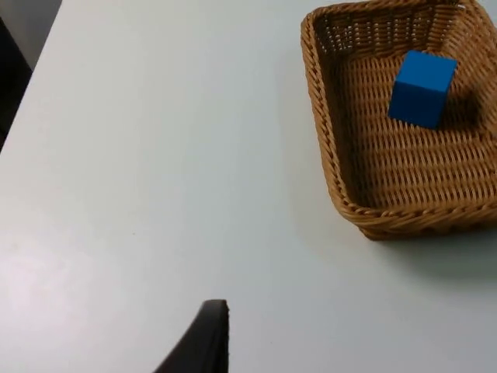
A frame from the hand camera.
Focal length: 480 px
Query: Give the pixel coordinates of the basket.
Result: <320, 116>
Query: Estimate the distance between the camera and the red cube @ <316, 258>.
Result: There isn't a red cube in this view.
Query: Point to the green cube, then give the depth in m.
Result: This photo doesn't show any green cube.
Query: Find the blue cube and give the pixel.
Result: <421, 87>
